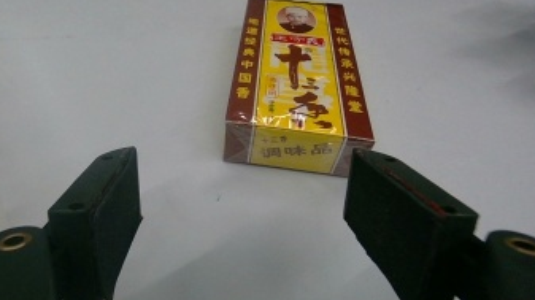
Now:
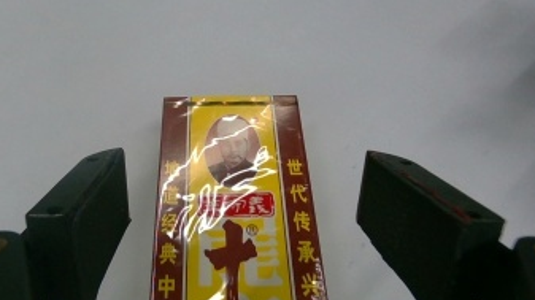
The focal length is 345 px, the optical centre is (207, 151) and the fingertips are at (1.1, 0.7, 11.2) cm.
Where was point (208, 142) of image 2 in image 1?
[279, 14]
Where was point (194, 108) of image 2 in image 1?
[270, 1]
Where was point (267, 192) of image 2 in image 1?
[320, 37]
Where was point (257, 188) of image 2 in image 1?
[313, 35]
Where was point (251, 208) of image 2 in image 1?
[308, 42]
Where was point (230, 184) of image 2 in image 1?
[294, 31]
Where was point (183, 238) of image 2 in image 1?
[259, 47]
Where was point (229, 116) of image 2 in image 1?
[294, 6]
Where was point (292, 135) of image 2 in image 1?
[339, 18]
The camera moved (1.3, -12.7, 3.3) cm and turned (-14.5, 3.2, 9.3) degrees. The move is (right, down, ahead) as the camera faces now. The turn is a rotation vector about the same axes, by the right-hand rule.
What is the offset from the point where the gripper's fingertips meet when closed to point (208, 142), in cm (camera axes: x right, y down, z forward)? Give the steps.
Same point in image 1: (279, 14)
Lens distortion: small
With the camera's turn undone = (279, 14) rotated by (14.5, -3.2, -9.3) degrees = (235, -109)
Parallax in y = -109 − 142 = -251 px
Pixels from centre = -109 − 151 = -260 px
Depth = (focal length × move down − pixels from centre × move ahead) / parallax = (345 × (-12.7) − (-260) × 3.3) / (-251) = (-4381.5 − (-858)) / (-251) = -3523.5 / (-251) = 14.0 cm
Right of the camera = (x − centre x) × depth / focal length = (208 − 207) × 14.0 / 345 = 0.0 cm
Down from the camera = (y − centre y) × depth / focal length = (142 − 151) × 14.0 / 345 = -0.4 cm
From the fingertips = (right, down, depth) − fingertips = (0.0, -0.4, 14.0) − (1.1, 0.7, 11.2) = (-1.1, -1.1, 2.8) cm
If I closed now, would that point be between the fingertips? no
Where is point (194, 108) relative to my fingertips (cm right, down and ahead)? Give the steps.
Same point in image 1: (270, 1)
Lens distortion: small
With the camera's turn undone = (270, 1) rotated by (14.5, -3.2, -9.3) degrees = (222, -125)
Parallax in y = -125 − 108 = -233 px
Pixels from centre = -125 − 151 = -276 px
Depth = (focal length × move down − pixels from centre × move ahead) / parallax = (345 × (-12.7) − (-276) × 3.3) / (-233) = (-4381.5 − (-910.8)) / (-233) = -3470.7 / (-233) = 14.9 cm
Right of the camera = (x − centre x) × depth / focal length = (194 − 207) × 14.9 / 345 = -0.6 cm
Down from the camera = (y − centre y) × depth / focal length = (108 − 151) × 14.9 / 345 = -1.9 cm
From the fingertips = (right, down, depth) − fingertips = (-0.6, -1.9, 14.9) − (1.1, 0.7, 11.2) = (-1.7, -2.6, 3.7) cm
If I closed now, would that point be between the fingertips? no
